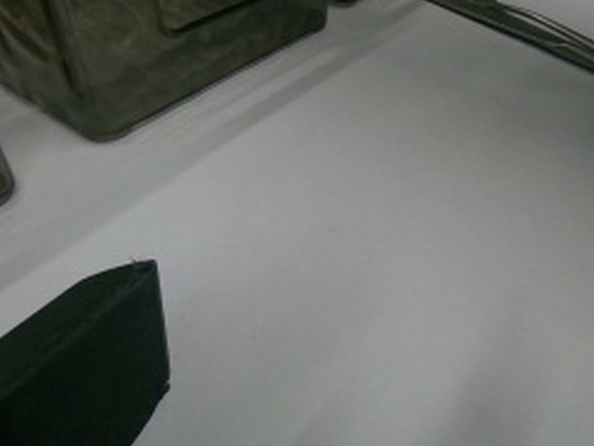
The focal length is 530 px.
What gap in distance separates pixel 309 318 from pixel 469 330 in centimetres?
5.0

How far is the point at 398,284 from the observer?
0.172 metres

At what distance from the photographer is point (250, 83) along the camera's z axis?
0.251 m

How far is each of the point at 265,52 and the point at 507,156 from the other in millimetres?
126

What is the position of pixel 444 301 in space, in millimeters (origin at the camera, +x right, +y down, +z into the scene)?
(49, 26, 167)

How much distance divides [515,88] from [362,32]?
90 millimetres

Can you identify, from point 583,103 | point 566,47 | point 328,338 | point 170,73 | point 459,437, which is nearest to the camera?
point 459,437

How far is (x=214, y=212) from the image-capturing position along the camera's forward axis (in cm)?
19.2

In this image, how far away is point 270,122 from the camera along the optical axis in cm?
23.1

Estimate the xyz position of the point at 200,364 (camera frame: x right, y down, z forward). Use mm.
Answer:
(-26, 40, 150)

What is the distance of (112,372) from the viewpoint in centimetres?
7.8

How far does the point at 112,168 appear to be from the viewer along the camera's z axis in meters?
0.206

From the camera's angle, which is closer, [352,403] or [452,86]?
[352,403]

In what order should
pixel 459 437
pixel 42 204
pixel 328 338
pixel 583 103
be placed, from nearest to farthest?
pixel 459 437 → pixel 328 338 → pixel 42 204 → pixel 583 103

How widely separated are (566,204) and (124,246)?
0.167 metres

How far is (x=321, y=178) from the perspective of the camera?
208 millimetres

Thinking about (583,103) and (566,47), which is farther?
(566,47)

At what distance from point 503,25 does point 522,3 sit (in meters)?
0.049

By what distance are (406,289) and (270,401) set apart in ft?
0.188

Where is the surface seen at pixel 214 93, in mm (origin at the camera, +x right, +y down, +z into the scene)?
(-35, -57, 243)

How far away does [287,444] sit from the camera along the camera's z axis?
0.441 feet

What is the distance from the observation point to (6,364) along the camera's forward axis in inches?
2.58

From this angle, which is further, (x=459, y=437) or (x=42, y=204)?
(x=42, y=204)
